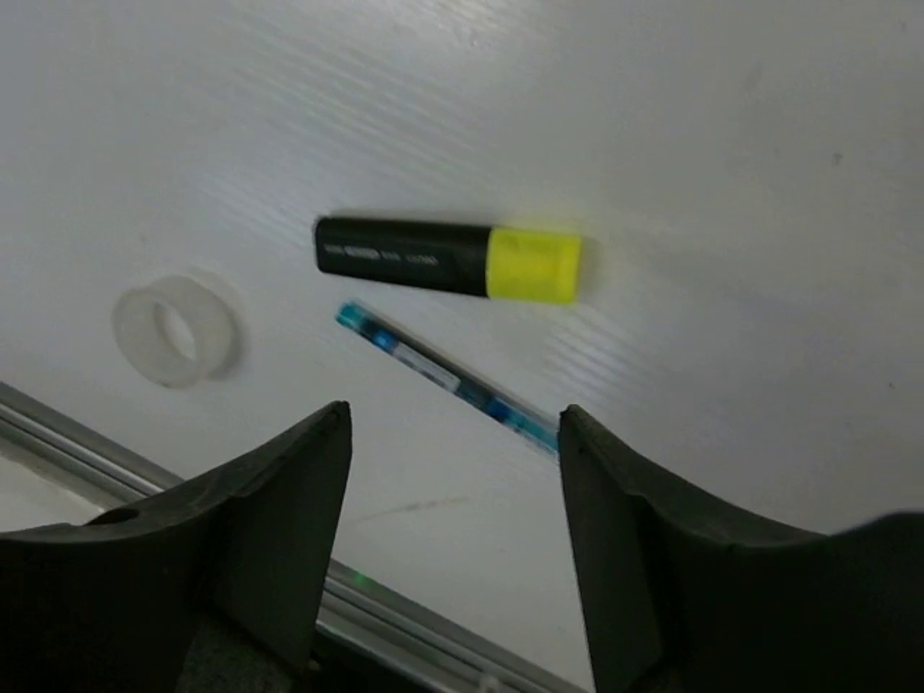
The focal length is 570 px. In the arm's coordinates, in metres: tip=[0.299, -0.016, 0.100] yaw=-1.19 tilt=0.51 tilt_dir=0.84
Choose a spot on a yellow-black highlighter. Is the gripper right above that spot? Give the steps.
Yellow-black highlighter: at (477, 260)
Where the gripper would land: (513, 303)
Error right in the picture ≈ -0.012 m
Error up in the picture ≈ 0.022 m
Picture right, in the arm's axes = (cos(yaw), sin(yaw)) = (cos(-1.19), sin(-1.19)) = (0.372, -0.928)
Picture up, in the arm's axes = (-sin(yaw), cos(yaw)) = (0.928, 0.372)
Move = error right · picture right + error up · picture up = -0.012 · (0.372, -0.928) + 0.022 · (0.928, 0.372) = (0.016, 0.019) m
Goal = tip + move = (0.299, -0.016) + (0.016, 0.019) = (0.315, 0.003) m
Distance to move = √(0.016² + 0.019²) = 0.025 m
Lined up (within 0.02 m)? 0.025 ≥ 0.02, so no
